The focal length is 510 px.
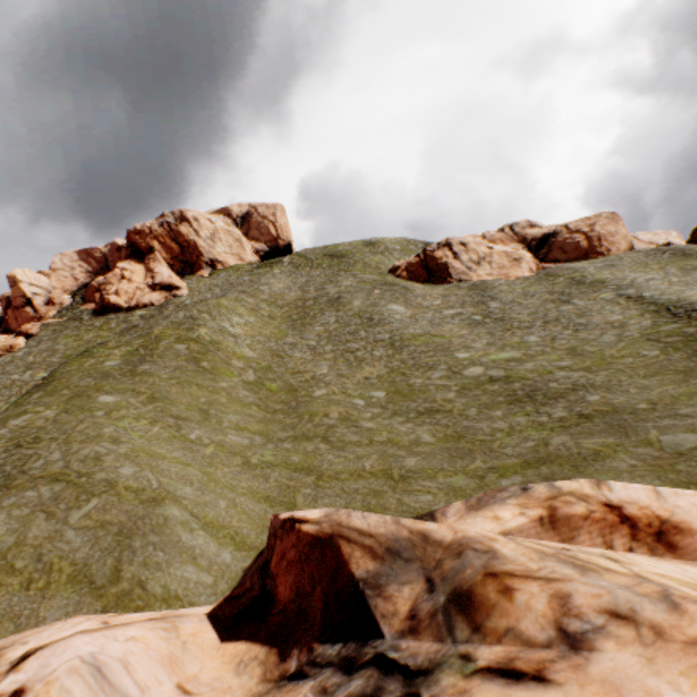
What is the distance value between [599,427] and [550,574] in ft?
45.0

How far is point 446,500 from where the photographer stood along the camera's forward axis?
16966 mm

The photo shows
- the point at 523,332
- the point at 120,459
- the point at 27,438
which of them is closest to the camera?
the point at 120,459

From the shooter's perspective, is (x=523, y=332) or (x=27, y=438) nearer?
(x=27, y=438)

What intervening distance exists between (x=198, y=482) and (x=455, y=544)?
33.1 feet

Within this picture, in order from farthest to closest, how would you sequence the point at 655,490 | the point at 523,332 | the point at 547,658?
the point at 523,332 → the point at 655,490 → the point at 547,658

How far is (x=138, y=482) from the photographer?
15785mm

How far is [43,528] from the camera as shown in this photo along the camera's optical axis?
13441mm

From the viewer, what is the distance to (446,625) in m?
7.68

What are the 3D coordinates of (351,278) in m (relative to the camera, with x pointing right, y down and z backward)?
(0.12, -8.43, -65.15)

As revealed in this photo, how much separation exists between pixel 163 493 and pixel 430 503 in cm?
883

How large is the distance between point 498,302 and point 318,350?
54.8 feet

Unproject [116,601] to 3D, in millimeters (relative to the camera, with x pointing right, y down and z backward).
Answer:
(-5593, 6079, -11145)

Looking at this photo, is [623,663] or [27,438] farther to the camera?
[27,438]

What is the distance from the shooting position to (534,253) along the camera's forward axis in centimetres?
6111

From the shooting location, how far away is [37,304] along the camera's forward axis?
228 feet

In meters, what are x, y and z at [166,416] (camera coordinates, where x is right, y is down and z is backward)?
(-8.68, 3.27, -23.17)

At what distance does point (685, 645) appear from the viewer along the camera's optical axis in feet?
20.3

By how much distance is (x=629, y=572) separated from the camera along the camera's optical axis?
8.25 meters

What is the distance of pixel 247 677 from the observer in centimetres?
858

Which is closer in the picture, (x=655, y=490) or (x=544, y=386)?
(x=655, y=490)

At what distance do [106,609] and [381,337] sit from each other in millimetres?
30044

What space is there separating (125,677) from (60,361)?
2022 inches
